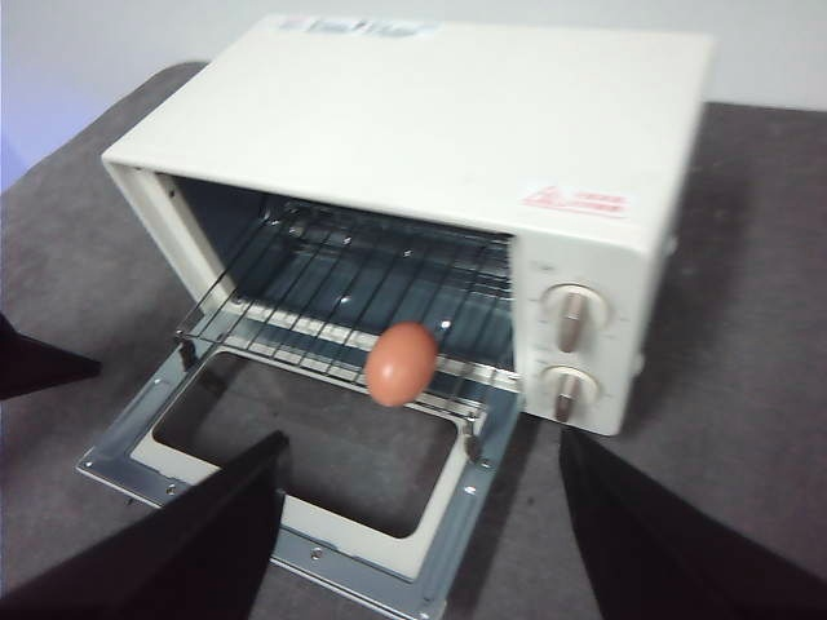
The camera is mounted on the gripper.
**Question:** Left/right offset of the egg at (x=399, y=366) with respect to the end effector, in millimeters? No need to be exact.
**Answer:** 16 mm to the left

**Question:** how far is the hand from the oven at (x=427, y=115) at the finger tips
Measure in millimeters. No need to be exact.
**Answer:** 284 mm

**Question:** Would moving the gripper 100 mm in its pointing direction leave it still before the egg at (x=399, y=366)? (Y/N)
**Answer:** Y

